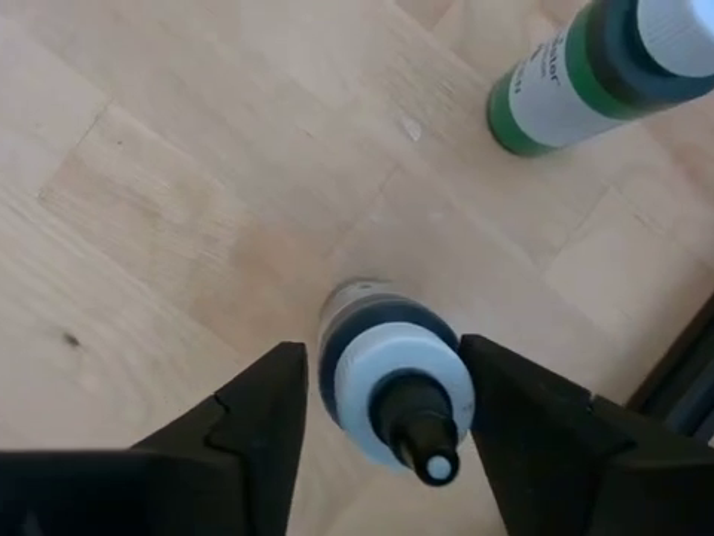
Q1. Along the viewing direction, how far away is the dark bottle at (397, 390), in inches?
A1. I'd estimate 3 inches.

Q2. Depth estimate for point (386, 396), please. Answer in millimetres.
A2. Roughly 85 millimetres from the viewpoint.

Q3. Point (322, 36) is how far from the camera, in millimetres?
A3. Estimated at 177 millimetres.

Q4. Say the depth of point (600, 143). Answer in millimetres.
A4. It's about 186 millimetres away.

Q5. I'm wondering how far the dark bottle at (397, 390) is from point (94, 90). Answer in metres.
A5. It's about 0.16 metres.

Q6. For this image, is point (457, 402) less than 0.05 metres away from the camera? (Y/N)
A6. N.

